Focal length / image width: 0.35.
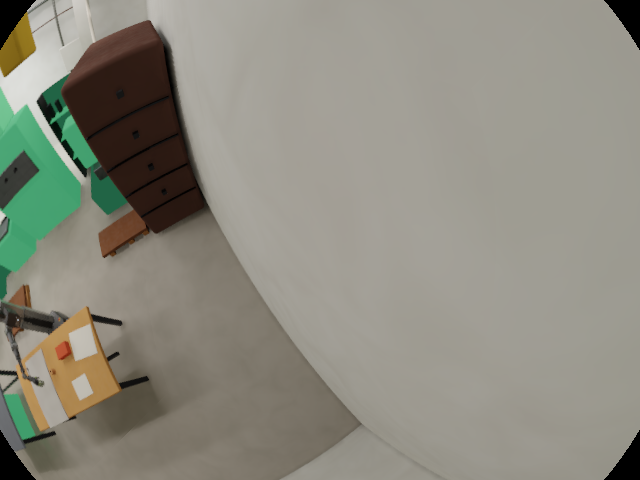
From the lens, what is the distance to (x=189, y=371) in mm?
1884

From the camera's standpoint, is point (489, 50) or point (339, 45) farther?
point (339, 45)

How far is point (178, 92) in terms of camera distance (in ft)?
3.939

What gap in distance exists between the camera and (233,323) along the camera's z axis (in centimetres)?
224.5

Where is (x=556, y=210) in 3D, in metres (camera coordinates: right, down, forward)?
(0.178, -0.022, 0.100)

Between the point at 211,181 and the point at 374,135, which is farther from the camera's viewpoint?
the point at 211,181

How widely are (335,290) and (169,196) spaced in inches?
93.50

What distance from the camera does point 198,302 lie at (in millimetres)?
2233

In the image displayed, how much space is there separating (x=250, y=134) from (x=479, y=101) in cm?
49.3

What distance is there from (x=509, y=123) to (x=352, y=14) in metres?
0.180

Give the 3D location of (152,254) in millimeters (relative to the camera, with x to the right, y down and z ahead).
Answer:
(-2119, 183, 2284)

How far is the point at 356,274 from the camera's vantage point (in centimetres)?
40.6

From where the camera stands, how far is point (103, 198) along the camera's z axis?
200.0cm

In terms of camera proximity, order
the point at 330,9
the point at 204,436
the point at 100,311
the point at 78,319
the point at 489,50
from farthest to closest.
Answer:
the point at 100,311 → the point at 204,436 → the point at 78,319 → the point at 330,9 → the point at 489,50

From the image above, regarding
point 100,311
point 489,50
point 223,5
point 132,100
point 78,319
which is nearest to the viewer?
point 489,50

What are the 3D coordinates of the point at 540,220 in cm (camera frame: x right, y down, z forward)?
(17.4, -1.5, 11.5)

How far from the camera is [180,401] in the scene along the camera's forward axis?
66.76 inches

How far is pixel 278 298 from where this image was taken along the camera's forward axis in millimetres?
1387

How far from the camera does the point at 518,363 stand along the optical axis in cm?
17.0

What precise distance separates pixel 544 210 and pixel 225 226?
2.179 m

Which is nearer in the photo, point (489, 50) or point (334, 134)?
point (489, 50)

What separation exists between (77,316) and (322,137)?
8.614ft

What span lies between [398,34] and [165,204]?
2.705 meters
